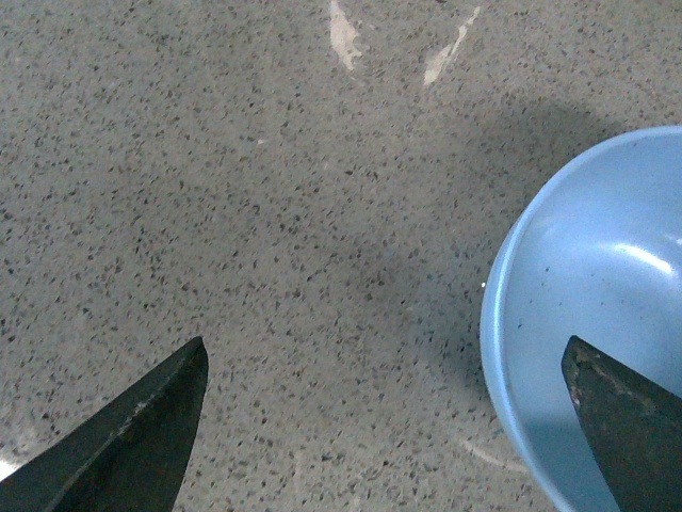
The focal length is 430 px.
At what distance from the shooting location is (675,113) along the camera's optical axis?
0.200m

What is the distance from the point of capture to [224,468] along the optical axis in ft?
0.516

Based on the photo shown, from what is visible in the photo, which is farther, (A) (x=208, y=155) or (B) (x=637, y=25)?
(B) (x=637, y=25)

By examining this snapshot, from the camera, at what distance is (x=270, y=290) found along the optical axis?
171 millimetres

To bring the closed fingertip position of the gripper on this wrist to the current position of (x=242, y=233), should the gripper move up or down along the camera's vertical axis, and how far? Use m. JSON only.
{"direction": "up", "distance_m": 0.033}

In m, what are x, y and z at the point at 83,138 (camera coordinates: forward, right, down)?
(0.179, -0.109, -0.053)

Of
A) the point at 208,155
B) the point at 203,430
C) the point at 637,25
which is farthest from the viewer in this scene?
the point at 637,25

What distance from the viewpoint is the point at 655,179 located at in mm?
151

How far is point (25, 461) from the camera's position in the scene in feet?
0.502

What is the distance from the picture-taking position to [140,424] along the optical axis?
71mm

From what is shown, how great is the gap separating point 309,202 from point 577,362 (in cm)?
11.8

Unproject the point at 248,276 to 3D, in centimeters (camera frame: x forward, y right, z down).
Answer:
(17.2, -3.7, 0.6)

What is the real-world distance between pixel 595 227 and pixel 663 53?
0.359ft

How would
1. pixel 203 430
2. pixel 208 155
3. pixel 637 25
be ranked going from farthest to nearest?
pixel 637 25 > pixel 208 155 > pixel 203 430

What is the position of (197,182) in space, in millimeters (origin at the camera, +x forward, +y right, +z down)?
(178, -60, -33)

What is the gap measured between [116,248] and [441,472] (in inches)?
6.11

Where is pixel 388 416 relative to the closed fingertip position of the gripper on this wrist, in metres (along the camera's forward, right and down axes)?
(0.063, 0.010, 0.038)

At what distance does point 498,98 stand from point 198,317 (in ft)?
0.538

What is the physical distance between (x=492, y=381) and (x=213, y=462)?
10.6cm

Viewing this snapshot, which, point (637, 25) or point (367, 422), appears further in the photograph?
point (637, 25)

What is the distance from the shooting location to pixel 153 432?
76mm

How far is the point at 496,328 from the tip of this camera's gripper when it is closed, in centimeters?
3.7

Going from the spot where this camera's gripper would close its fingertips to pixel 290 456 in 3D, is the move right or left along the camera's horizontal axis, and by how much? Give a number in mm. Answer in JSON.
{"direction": "left", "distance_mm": 28}

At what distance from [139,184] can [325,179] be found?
0.256ft

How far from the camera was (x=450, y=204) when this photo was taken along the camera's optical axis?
0.602ft

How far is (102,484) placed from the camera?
63 millimetres

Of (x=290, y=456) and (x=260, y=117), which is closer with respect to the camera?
(x=290, y=456)
